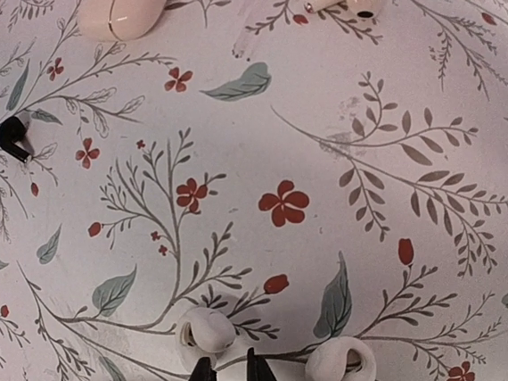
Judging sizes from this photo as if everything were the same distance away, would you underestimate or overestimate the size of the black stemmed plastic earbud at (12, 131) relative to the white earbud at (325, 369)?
underestimate
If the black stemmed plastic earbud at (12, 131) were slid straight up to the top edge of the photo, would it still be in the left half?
yes
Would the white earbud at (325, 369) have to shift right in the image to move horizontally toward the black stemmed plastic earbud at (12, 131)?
no
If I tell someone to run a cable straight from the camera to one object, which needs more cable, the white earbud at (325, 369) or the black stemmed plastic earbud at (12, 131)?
the black stemmed plastic earbud
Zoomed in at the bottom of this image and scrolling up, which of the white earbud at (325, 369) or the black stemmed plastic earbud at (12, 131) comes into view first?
the white earbud
